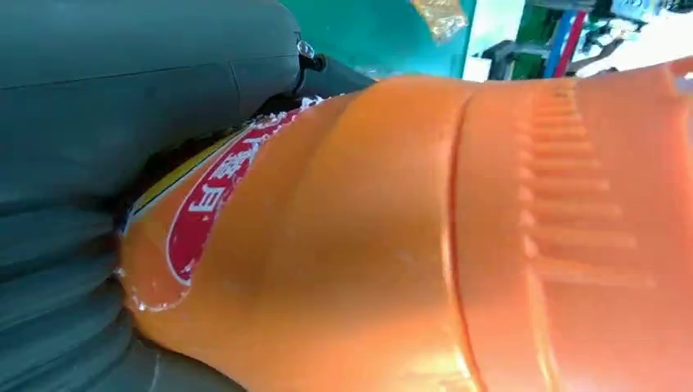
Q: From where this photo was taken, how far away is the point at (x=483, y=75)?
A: 88.0 cm
